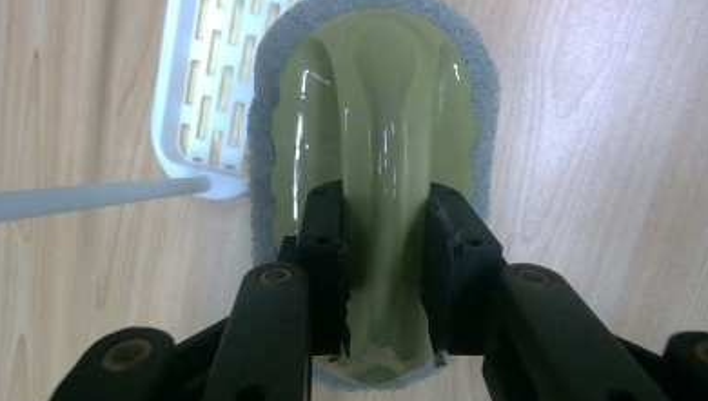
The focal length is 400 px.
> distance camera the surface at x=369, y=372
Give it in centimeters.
roughly 10.1 centimeters
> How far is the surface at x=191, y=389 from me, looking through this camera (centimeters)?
roughly 6.0 centimeters
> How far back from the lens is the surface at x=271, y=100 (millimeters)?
roughly 123 millimeters
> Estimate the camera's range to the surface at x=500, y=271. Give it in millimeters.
roughly 76 millimeters
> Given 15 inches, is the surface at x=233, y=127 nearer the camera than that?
yes
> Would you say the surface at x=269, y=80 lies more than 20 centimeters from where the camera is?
no
